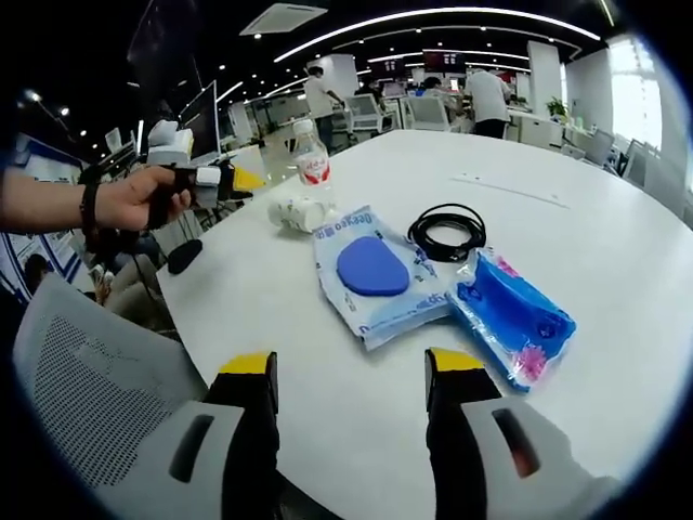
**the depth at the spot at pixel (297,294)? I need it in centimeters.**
27.3 cm

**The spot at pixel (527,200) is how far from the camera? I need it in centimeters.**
34.4 cm

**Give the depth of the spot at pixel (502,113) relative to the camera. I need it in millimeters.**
1702 mm

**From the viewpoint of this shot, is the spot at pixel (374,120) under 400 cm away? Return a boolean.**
true

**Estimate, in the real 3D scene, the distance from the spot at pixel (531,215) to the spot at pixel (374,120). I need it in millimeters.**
2813 mm

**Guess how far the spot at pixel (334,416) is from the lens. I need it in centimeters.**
15.4 cm

